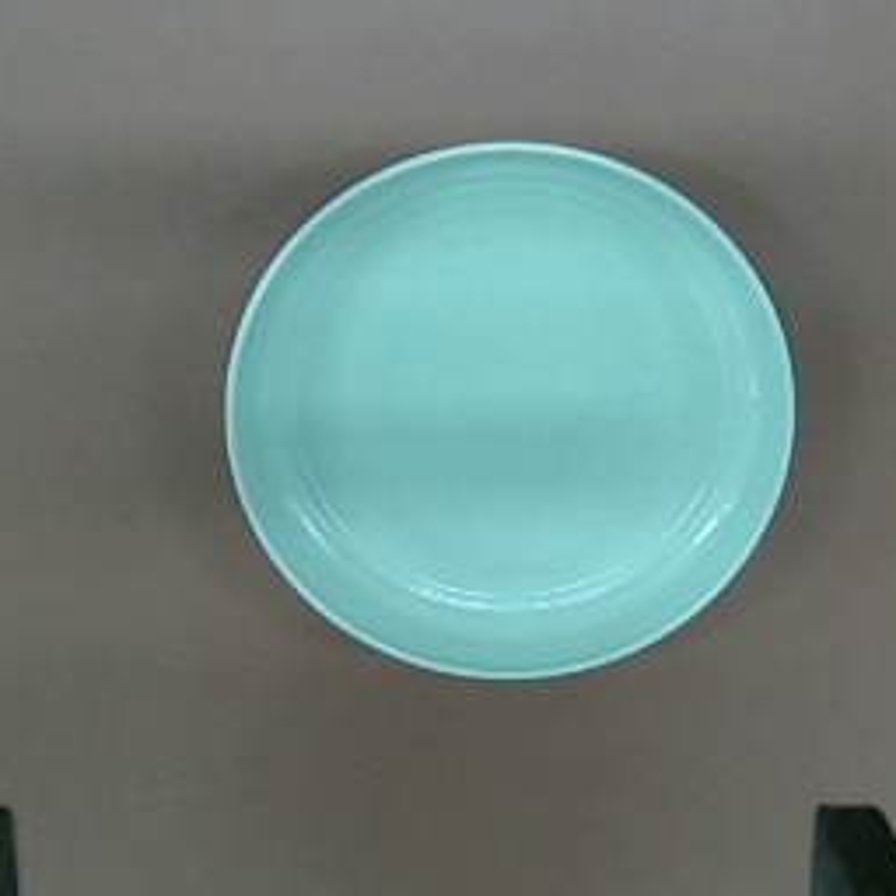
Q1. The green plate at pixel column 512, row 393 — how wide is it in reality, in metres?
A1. 0.196

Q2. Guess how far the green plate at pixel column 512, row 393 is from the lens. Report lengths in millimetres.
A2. 494

